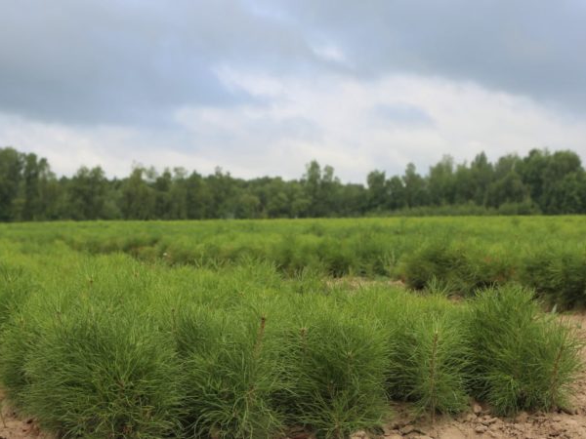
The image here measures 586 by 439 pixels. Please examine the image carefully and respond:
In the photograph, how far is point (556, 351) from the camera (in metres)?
3.22

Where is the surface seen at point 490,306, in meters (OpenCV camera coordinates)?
(1.38, 0.61, 3.57)

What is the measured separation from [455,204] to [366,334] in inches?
3166

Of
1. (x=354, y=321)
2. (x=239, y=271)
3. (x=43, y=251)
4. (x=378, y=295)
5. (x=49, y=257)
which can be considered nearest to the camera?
(x=354, y=321)

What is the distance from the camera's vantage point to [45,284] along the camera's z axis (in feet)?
14.9

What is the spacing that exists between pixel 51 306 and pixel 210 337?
1161mm

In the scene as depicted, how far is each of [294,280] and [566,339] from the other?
7.90 ft

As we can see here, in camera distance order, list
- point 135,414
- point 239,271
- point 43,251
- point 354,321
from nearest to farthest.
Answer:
1. point 135,414
2. point 354,321
3. point 239,271
4. point 43,251

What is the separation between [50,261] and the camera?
6.99 m

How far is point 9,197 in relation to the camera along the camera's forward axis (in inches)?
3043

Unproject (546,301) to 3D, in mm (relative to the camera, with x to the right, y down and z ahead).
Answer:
(3288, 1072, 6640)

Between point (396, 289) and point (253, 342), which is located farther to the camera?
point (396, 289)

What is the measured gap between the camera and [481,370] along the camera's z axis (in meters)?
3.40

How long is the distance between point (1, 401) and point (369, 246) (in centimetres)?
672

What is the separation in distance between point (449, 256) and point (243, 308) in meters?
4.91

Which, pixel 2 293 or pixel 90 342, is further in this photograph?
pixel 2 293

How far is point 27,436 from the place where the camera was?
2990 mm

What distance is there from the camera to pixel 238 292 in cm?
415

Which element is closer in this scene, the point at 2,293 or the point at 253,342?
the point at 253,342

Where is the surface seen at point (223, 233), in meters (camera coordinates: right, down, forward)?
(-2.06, 0.42, 14.80)

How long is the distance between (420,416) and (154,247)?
10573 mm

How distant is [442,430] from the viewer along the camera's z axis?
2986 millimetres

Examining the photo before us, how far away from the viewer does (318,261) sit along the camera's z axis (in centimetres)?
851
